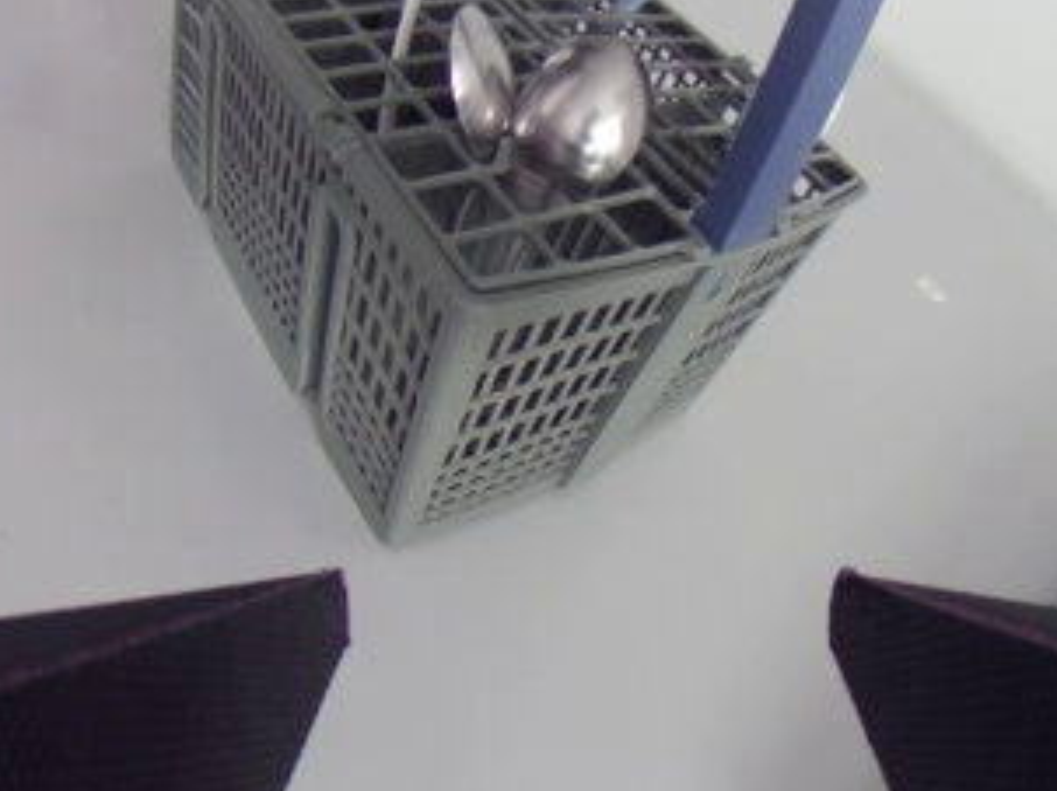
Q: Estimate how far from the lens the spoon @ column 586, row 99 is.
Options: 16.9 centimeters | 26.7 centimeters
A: 16.9 centimeters
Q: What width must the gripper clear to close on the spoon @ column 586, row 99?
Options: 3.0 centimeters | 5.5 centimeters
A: 3.0 centimeters
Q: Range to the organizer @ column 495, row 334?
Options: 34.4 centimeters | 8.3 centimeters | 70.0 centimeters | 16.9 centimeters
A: 16.9 centimeters
